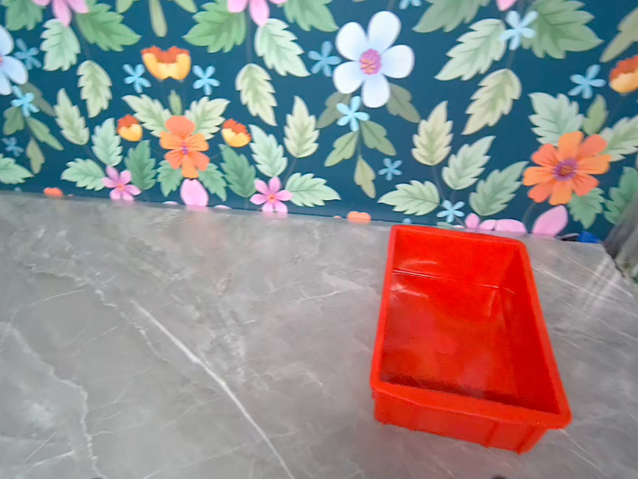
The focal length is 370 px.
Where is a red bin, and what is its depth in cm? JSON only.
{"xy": [466, 377], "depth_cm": 33.2}
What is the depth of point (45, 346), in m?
0.380
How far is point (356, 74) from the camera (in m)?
0.424
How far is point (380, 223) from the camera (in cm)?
52.1
